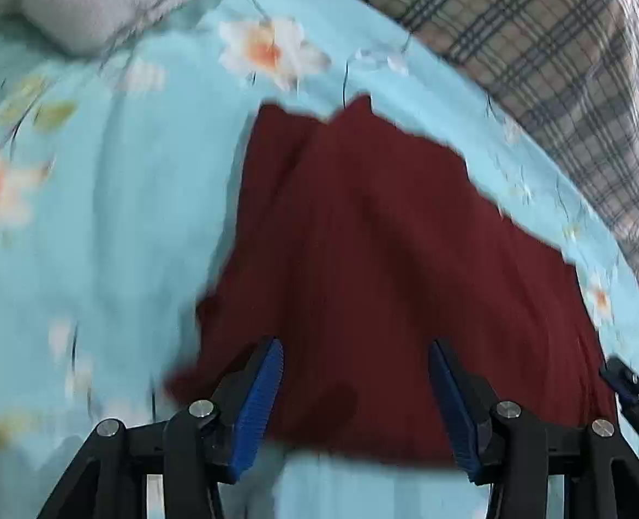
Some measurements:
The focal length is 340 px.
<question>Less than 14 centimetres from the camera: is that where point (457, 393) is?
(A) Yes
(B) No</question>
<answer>A</answer>
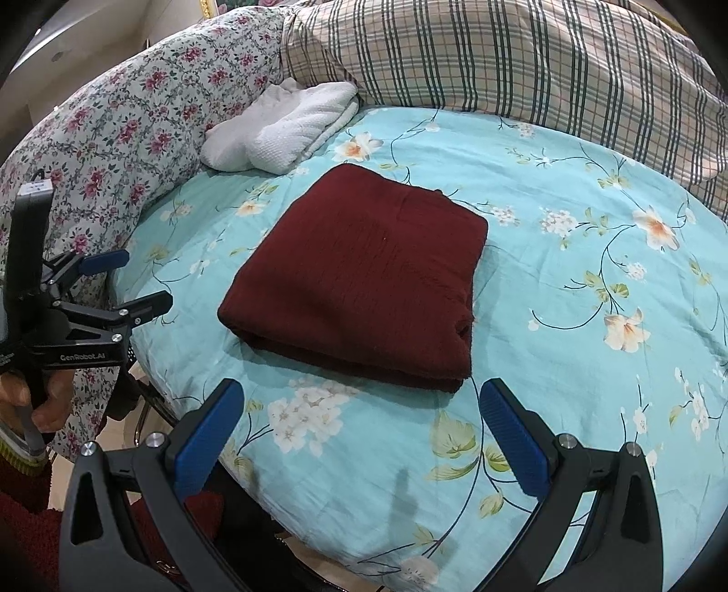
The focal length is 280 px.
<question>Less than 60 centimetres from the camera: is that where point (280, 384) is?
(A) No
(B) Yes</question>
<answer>B</answer>
